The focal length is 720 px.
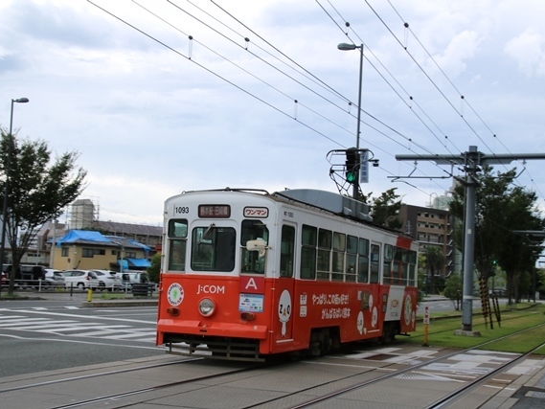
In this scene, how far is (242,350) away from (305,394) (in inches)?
107

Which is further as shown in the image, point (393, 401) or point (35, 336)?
point (35, 336)

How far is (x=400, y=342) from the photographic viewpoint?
20.4 meters

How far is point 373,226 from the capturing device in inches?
709

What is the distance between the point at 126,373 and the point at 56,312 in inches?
577

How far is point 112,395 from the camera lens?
964cm

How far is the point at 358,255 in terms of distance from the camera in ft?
54.2

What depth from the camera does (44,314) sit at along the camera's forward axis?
2443cm

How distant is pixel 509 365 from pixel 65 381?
33.0 ft

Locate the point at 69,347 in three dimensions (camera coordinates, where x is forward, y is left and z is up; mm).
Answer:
(15648, 4411, -3101)

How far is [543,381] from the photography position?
13.1m

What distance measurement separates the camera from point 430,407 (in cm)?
988

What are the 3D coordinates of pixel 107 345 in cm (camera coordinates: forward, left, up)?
(1650, 378, -323)

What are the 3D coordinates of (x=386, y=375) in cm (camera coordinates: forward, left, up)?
(1299, -207, -311)

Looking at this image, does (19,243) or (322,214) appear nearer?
(322,214)

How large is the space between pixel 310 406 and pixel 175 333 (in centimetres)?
451

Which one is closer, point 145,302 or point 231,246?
point 231,246

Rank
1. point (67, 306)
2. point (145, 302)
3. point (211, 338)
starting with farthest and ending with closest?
point (145, 302), point (67, 306), point (211, 338)

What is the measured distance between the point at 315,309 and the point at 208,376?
3177 millimetres

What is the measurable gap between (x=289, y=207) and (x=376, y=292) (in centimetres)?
554

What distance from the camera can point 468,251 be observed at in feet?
80.3

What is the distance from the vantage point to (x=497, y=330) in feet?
90.6

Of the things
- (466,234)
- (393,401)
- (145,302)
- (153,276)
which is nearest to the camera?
(393,401)
